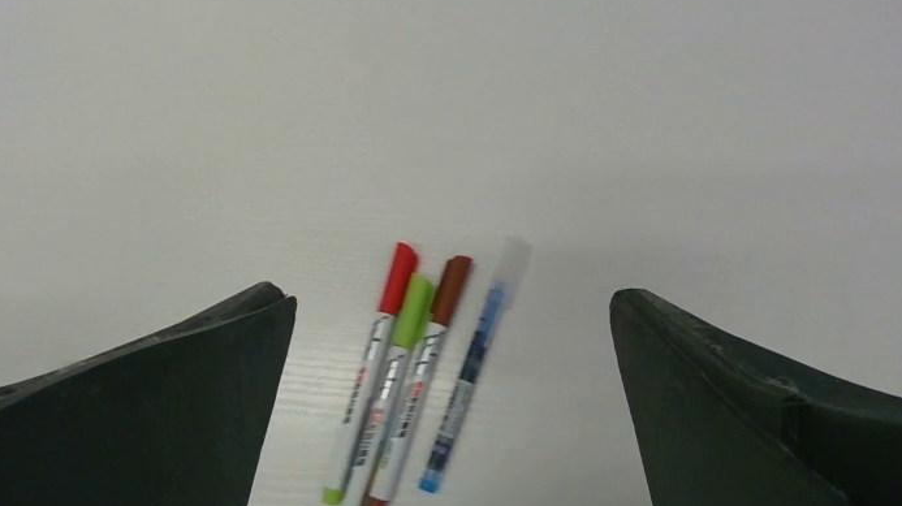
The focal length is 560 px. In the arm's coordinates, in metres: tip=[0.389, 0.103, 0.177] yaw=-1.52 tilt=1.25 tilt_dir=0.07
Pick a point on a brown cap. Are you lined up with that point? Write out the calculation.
Brown cap: at (457, 268)
Where the gripper would land if lowered vertically: (463, 375)
Error right in the picture ≈ -0.004 m
Error up in the picture ≈ 0.058 m
Picture right, in the arm's axes = (cos(yaw), sin(yaw)) = (cos(-1.52), sin(-1.52)) = (0.051, -0.999)
Picture up, in the arm's axes = (-sin(yaw), cos(yaw)) = (0.999, 0.051)
Move = error right * picture right + error up * picture up = -0.004 * (0.051, -0.999) + 0.058 * (0.999, 0.051) = (0.058, 0.007) m
Goal = tip + move = (0.389, 0.103) + (0.058, 0.007) = (0.447, 0.110) m
Length of the move = sqrt(0.058^2 + 0.007^2) = 0.058 m
Lined up (within 0.02 m)? 0.058 >= 0.02, so no
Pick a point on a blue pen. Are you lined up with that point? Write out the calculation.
Blue pen: at (514, 250)
Where the gripper would land if lowered vertically: (463, 375)
Error right in the picture ≈ 0.029 m
Error up in the picture ≈ 0.073 m
Picture right, in the arm's axes = (cos(yaw), sin(yaw)) = (cos(-1.52), sin(-1.52)) = (0.051, -0.999)
Picture up, in the arm's axes = (-sin(yaw), cos(yaw)) = (0.999, 0.051)
Move = error right * picture right + error up * picture up = 0.029 * (0.051, -0.999) + 0.073 * (0.999, 0.051) = (0.074, -0.025) m
Goal = tip + move = (0.389, 0.103) + (0.074, -0.025) = (0.463, 0.078) m
Length of the move = sqrt(0.074^2 + (-0.025)^2) = 0.078 m
Lined up (within 0.02 m)? 0.078 >= 0.02, so no
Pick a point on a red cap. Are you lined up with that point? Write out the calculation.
Red cap: at (404, 266)
Where the gripper would land if lowered vertically: (463, 375)
Error right in the picture ≈ -0.035 m
Error up in the picture ≈ 0.060 m
Picture right, in the arm's axes = (cos(yaw), sin(yaw)) = (cos(-1.52), sin(-1.52)) = (0.051, -0.999)
Picture up, in the arm's axes = (-sin(yaw), cos(yaw)) = (0.999, 0.051)
Move = error right * picture right + error up * picture up = -0.035 * (0.051, -0.999) + 0.060 * (0.999, 0.051) = (0.058, 0.038) m
Goal = tip + move = (0.389, 0.103) + (0.058, 0.038) = (0.447, 0.141) m
Length of the move = sqrt(0.058^2 + 0.038^2) = 0.069 m
Lined up (within 0.02 m)? 0.069 >= 0.02, so no
